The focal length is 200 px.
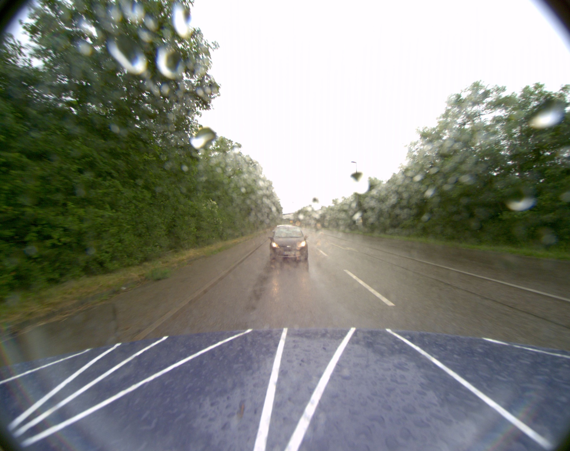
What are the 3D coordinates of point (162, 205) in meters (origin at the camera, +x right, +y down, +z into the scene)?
(-5.25, -0.95, 8.48)

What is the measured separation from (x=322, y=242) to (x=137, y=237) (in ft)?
42.8

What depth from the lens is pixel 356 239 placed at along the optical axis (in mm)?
18696

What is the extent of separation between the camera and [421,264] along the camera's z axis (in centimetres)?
757

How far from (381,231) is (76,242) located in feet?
76.3

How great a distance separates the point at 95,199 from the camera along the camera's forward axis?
525 centimetres

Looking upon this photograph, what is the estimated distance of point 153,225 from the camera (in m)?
7.55

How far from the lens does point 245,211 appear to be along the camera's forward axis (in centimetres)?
2870

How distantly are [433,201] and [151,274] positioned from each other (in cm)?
1656

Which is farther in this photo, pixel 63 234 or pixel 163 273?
pixel 163 273

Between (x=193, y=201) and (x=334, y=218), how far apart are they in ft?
114

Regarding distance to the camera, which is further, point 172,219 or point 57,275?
point 172,219

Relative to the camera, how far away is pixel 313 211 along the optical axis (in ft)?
256

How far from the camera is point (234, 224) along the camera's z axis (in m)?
20.5

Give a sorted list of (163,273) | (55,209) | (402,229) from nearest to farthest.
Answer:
(55,209) → (163,273) → (402,229)

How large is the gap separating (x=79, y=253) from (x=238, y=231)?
16.4m

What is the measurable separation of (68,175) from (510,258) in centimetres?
1492

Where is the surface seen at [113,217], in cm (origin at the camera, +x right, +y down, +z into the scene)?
(-512, -29, 593)

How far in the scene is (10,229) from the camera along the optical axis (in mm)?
4285

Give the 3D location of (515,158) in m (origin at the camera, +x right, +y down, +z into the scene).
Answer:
(10.62, -3.18, 9.25)

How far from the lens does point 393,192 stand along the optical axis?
70.8 feet

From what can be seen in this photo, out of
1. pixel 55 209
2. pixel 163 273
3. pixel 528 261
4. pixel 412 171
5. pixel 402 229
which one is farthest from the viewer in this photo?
pixel 402 229

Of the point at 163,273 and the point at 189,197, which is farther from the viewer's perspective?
the point at 189,197
